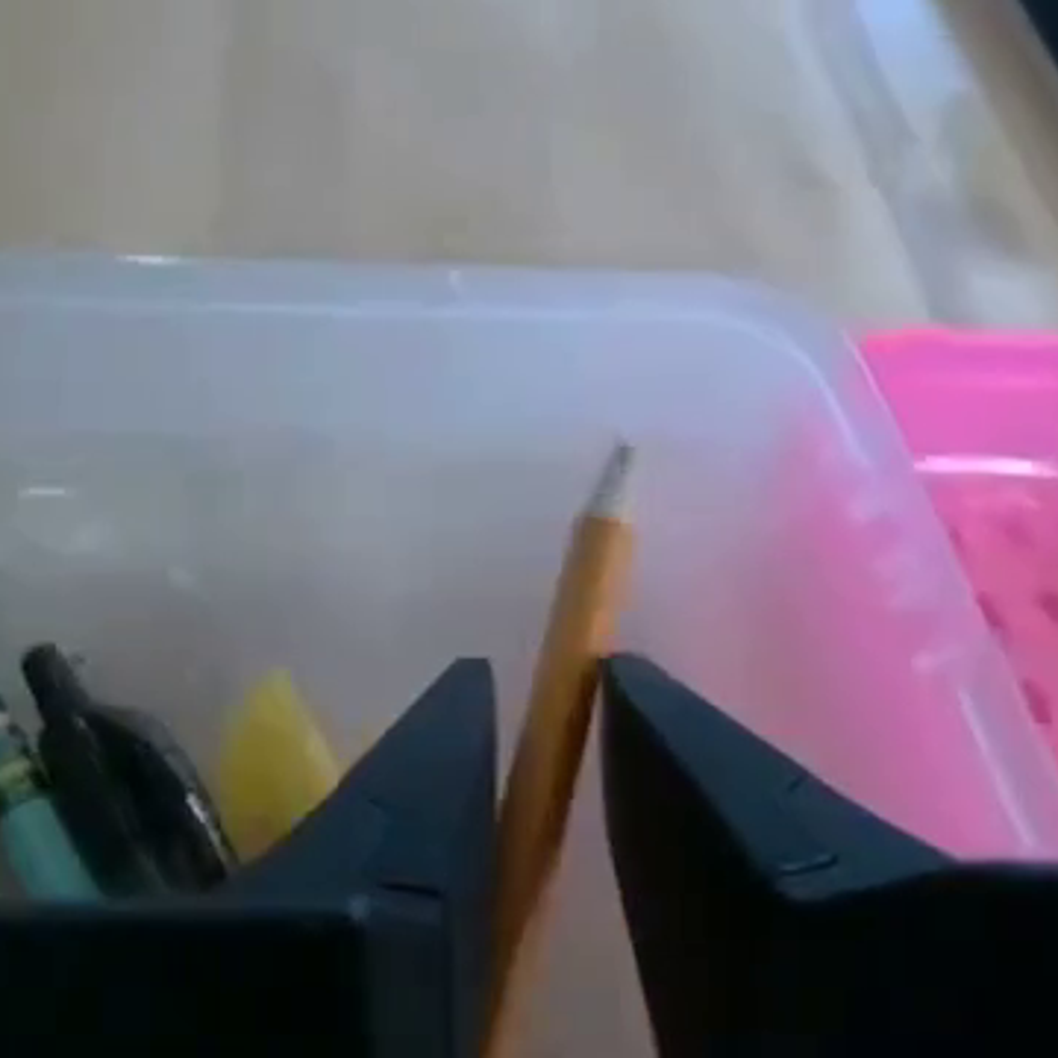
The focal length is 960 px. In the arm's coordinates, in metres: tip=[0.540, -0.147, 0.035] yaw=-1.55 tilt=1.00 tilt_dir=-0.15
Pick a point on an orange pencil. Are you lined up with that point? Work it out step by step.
Orange pencil: at (586, 592)
Going straight down, the gripper lands at: (470, 785)
Error right in the picture ≈ 0.002 m
Error up in the picture ≈ 0.008 m
Picture right, in the arm's axes = (cos(yaw), sin(yaw)) = (cos(-1.55), sin(-1.55)) = (0.021, -1.000)
Picture up, in the arm's axes = (-sin(yaw), cos(yaw)) = (1.000, 0.021)
Move = error right * picture right + error up * picture up = 0.002 * (0.021, -1.000) + 0.008 * (1.000, 0.021) = (0.008, -0.002) m
Goal = tip + move = (0.540, -0.147) + (0.008, -0.002) = (0.548, -0.149) m
Length of the move = sqrt(0.008^2 + (-0.002)^2) = 0.008 m
Lined up (within 0.02 m)? 0.008 < 0.02, so yes
